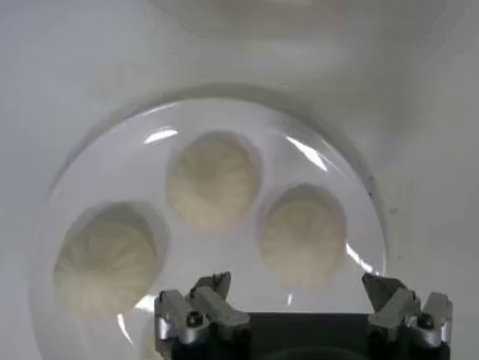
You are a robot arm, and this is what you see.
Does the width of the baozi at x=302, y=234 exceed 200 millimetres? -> No
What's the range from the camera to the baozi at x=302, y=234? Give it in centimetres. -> 34.1 centimetres or so.
